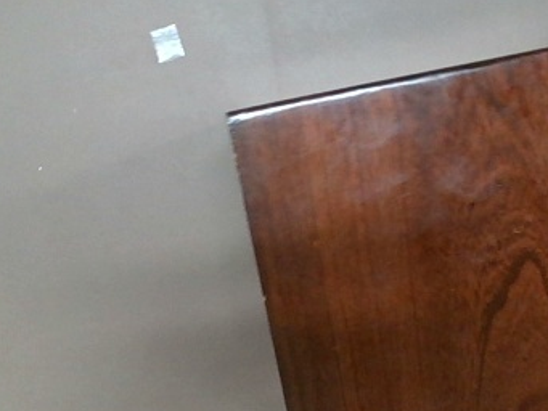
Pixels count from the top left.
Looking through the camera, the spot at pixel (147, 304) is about 59.0 centimeters away.
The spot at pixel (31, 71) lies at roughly 55.8 centimeters from the camera.
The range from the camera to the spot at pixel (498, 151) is 36.1 centimeters.
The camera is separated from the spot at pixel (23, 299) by 58.9 centimeters.
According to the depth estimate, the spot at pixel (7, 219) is 57.8 centimeters from the camera.
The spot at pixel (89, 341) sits 59.5 centimeters from the camera.
